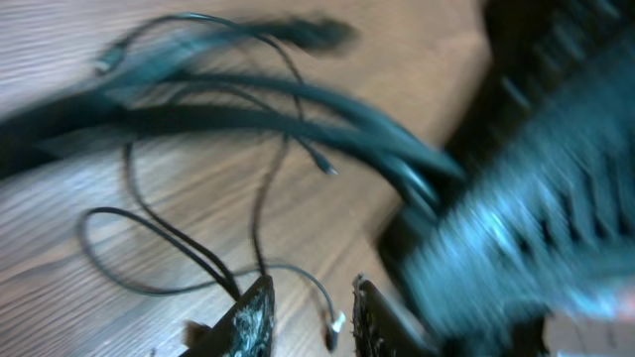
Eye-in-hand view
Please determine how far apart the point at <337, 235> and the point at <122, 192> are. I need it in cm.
24.0 cm

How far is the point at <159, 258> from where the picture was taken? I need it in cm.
27.9 cm

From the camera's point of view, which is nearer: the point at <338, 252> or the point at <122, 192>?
the point at <122, 192>

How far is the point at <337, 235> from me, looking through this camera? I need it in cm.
40.5 cm

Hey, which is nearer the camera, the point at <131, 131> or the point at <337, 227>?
the point at <131, 131>

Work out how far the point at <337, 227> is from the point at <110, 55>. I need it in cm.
29.5 cm

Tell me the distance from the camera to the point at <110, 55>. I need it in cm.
27.6 cm

